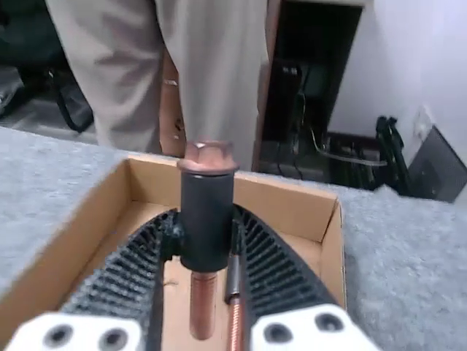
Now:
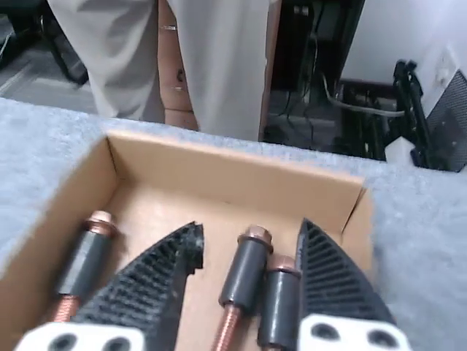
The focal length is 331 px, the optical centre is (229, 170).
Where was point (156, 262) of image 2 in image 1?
on the gripper
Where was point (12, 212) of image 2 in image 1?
[35, 223]
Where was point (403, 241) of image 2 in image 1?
[374, 252]
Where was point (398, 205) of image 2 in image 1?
[369, 223]
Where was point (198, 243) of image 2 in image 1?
moved
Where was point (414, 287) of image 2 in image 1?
[384, 288]
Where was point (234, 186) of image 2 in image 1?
hidden
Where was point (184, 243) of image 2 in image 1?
on the gripper
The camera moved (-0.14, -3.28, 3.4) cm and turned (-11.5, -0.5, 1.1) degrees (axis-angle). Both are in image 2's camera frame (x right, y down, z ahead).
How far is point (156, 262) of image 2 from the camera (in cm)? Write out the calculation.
Same point in image 1: it moves with the camera, so can't triangulate
Depth by eye ≈ 10.1 cm
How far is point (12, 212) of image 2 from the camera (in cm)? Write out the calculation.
Same point in image 1: (35, 223)
Lens distortion: small
Without the rotation = (35, 223) rotated by (11.5, 0.5, -1.1) degrees = (42, 160)
Shift in y = 160 − 212 = -52 px
Pixels from centre = 160 − 170 = -10 px
Depth = (focal length × move down − pixels from centre × move ahead) / shift = (331 × (-3.28) − (-10) × 3.4) / (-52) = (-1085.68 − (-34)) / (-52) = -1051.68 / (-52) = 20.2 cm
